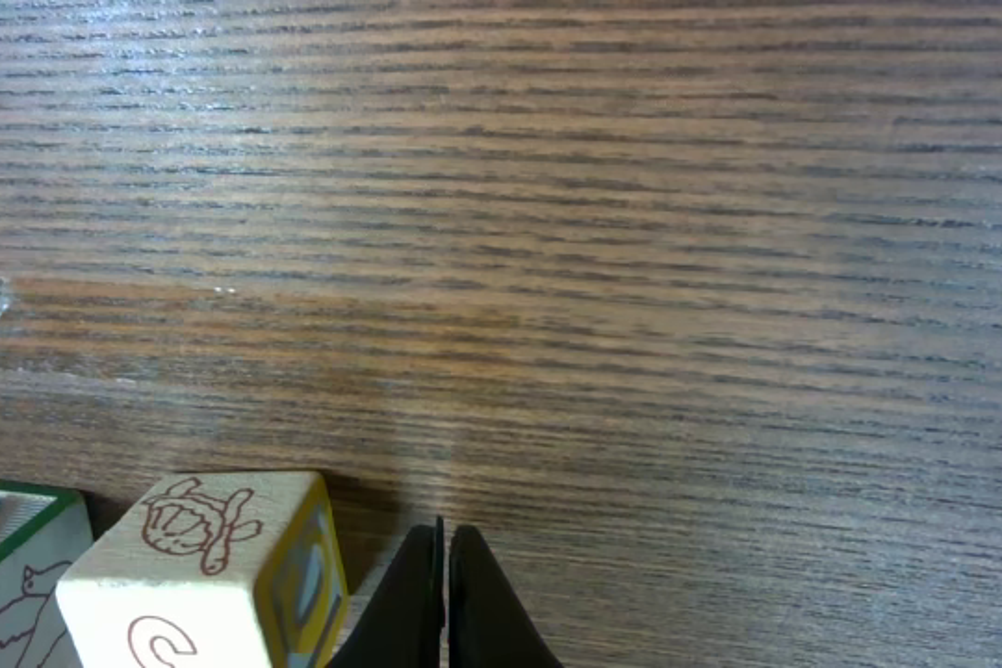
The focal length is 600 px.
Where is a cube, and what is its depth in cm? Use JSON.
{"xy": [205, 587], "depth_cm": 7.9}
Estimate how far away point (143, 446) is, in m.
0.108
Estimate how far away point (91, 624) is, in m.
0.085
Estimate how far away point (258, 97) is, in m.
0.086
